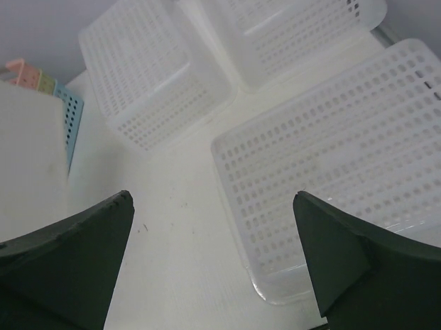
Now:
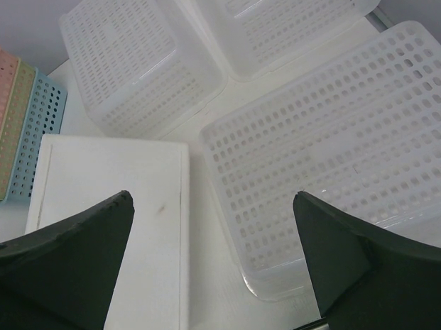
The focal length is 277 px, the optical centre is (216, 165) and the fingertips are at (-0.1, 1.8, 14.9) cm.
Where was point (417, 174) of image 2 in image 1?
[419, 184]
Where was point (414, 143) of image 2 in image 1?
[416, 155]
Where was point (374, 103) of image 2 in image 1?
[378, 116]
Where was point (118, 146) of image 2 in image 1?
[134, 155]
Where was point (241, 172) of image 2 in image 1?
[251, 180]
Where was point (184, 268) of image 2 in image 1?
[196, 272]
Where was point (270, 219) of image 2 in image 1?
[278, 225]
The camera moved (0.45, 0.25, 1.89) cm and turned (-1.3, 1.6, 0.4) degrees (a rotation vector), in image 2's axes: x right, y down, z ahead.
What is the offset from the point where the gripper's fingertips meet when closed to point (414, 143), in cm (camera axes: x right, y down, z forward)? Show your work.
Same point in image 1: (416, 155)
Lens distortion: small
Without the rotation = (416, 155) rotated by (1.3, -1.6, -0.4) degrees = (405, 148)
Parallax in x = 405 - 414 = -9 px, too small to triangulate
Depth ≈ 25.5 cm
Right of the camera ≈ 18.5 cm
Down from the camera ≈ -2.0 cm
From the fingertips = (right, down, depth) - fingertips = (18.5, -2.0, 25.5) - (-0.1, 1.8, 14.9) = (18.6, -3.8, 10.6) cm
Would the fingertips close on that exact spot? no
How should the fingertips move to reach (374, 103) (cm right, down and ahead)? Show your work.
Same point in image 1: (378, 116)
Lens distortion: small
Without the rotation = (378, 116) rotated by (1.3, -1.6, -0.4) degrees = (368, 109)
Parallax in x = 368 - 374 = -6 px, too small to triangulate
Depth ≈ 27.8 cm
Right of the camera ≈ 16.1 cm
Down from the camera ≈ -6.3 cm
From the fingertips = (right, down, depth) - fingertips = (16.1, -6.3, 27.8) - (-0.1, 1.8, 14.9) = (16.2, -8.1, 12.9) cm
Would the fingertips close on that exact spot? no
